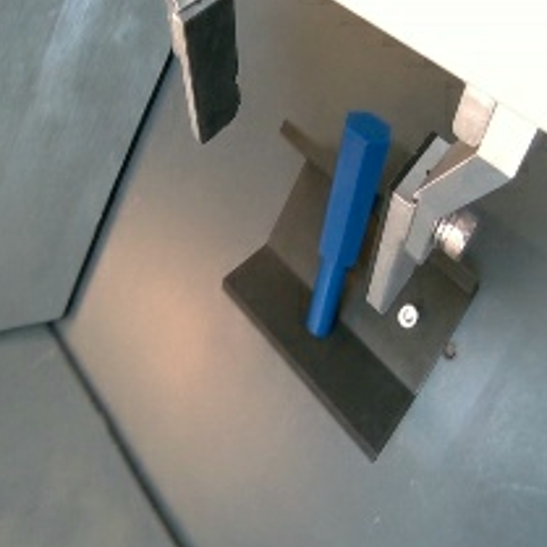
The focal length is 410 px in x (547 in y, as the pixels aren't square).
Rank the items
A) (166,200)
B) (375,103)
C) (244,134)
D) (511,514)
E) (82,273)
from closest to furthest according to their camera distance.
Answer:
(511,514) < (375,103) < (244,134) < (166,200) < (82,273)

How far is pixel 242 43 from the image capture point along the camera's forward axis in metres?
0.308

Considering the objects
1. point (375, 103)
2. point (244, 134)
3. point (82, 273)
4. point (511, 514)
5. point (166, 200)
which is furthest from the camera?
point (82, 273)

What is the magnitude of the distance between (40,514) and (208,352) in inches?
6.12

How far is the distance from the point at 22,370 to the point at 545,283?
39.8 cm

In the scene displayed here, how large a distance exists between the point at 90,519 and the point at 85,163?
0.213 m

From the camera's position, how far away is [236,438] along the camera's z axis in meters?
0.289

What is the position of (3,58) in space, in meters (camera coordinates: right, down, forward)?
(-0.209, -0.125, 0.313)

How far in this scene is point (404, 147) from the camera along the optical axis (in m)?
0.249

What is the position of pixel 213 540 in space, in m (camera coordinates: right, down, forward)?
(-0.044, 0.145, 0.292)

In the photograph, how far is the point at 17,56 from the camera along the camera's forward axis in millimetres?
314

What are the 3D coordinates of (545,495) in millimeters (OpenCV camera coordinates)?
(138, 85, 206)

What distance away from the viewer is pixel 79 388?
1.162 feet

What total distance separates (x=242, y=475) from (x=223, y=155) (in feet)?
0.575

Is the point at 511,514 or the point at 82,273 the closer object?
the point at 511,514

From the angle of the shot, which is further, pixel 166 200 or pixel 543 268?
pixel 166 200

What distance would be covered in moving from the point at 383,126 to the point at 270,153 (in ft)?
0.398

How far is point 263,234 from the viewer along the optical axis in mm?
289

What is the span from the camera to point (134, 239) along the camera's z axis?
345 millimetres

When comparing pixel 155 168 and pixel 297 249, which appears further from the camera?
pixel 155 168

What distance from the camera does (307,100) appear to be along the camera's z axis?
0.280 metres

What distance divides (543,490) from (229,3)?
0.226 meters

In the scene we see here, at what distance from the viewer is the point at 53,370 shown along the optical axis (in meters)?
0.360
